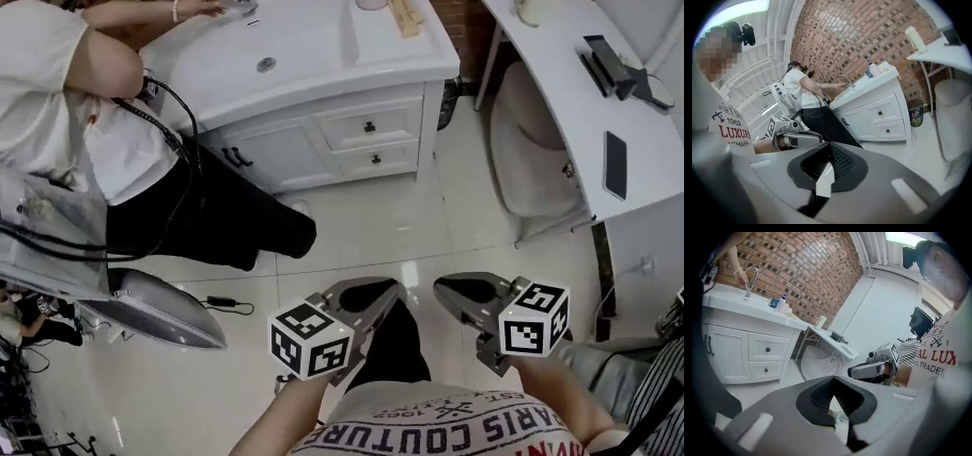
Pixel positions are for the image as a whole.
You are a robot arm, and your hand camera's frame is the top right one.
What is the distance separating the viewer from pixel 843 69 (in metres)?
0.970

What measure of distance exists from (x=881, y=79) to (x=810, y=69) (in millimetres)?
1505

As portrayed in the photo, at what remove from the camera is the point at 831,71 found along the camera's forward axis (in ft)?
3.650

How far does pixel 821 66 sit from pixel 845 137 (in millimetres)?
1295

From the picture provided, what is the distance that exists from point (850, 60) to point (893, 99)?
82.6cm

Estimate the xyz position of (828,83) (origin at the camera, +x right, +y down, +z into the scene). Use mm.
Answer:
(-77, -563, 1308)

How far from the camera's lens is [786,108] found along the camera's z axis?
527 millimetres

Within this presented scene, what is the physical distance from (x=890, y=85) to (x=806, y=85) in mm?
678

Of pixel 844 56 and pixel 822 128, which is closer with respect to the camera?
pixel 822 128

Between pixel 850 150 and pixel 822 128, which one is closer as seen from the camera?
pixel 850 150

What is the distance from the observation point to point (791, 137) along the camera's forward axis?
154mm

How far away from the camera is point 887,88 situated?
0.346m

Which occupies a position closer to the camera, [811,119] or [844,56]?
[811,119]

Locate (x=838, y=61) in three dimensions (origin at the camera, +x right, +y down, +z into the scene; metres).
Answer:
(0.103, -0.789, 0.927)

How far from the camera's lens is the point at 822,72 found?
1.224 m

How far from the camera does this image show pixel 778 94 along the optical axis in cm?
48.0

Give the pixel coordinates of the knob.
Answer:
(880, 113)

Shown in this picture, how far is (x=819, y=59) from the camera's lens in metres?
1.070
